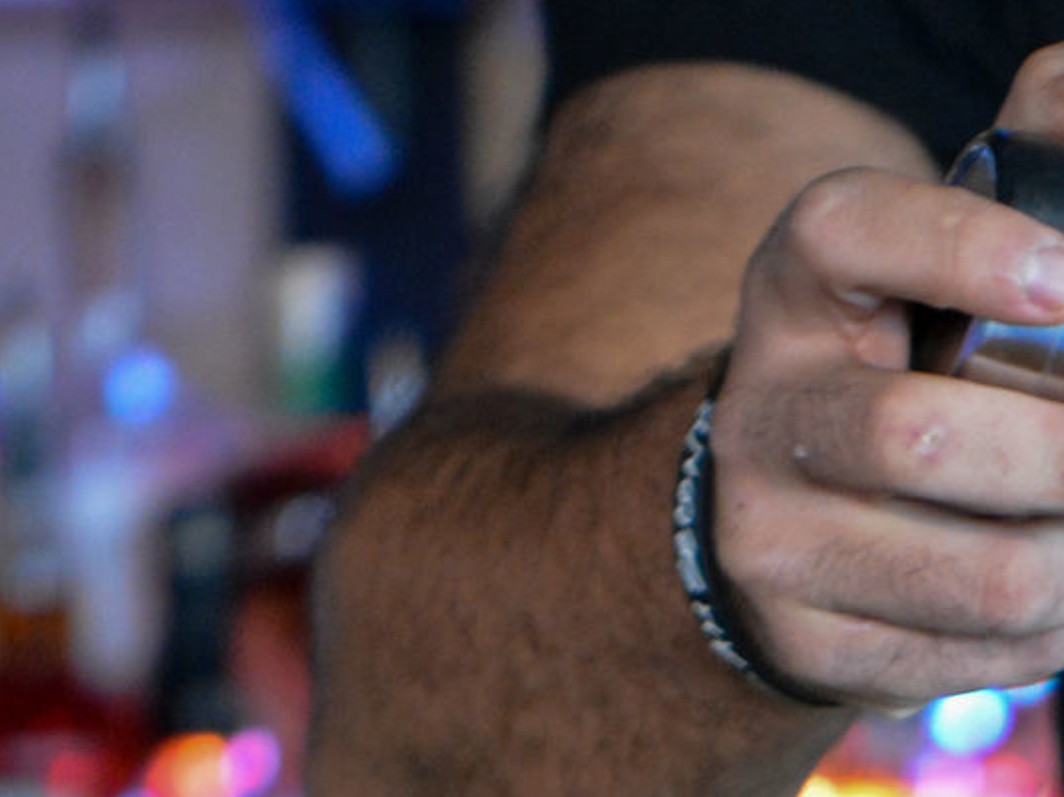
<question>How much deeper does the spot at pixel x=610, y=162 sit in the image than the beaded bracelet at x=710, y=580 in centimetres?</question>
<answer>21.3 centimeters</answer>
<question>What's the depth of the spot at pixel x=965, y=248 in this frame in centimetres?</question>
<answer>94.4 centimeters</answer>
<question>Give the depth of the spot at pixel x=1049, y=281 relative to the camera. In centimetres, please.</question>
<answer>94.3 centimeters</answer>
